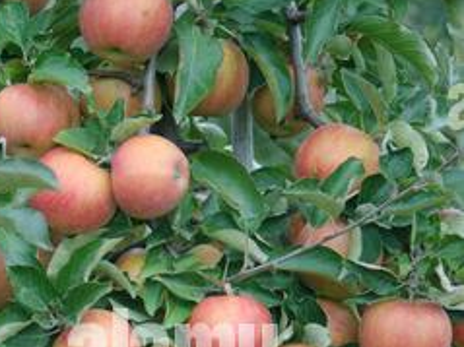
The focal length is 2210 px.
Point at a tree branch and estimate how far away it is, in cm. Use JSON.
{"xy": [299, 66], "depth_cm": 184.5}
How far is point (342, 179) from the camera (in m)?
1.721
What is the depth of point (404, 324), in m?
1.711
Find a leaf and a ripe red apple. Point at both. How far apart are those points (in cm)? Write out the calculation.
Leaf: at (195, 66), depth ≈ 175.5 cm
Ripe red apple: at (125, 18), depth ≈ 174.4 cm
Offset across the image ≈ 6.6 cm
Depth offset = 175.5 - 174.4 = 1.1 cm
Distance = √(offset across the image² + depth offset²) = √(6.6² + 1.1²) = 6.7 cm
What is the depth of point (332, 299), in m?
1.792
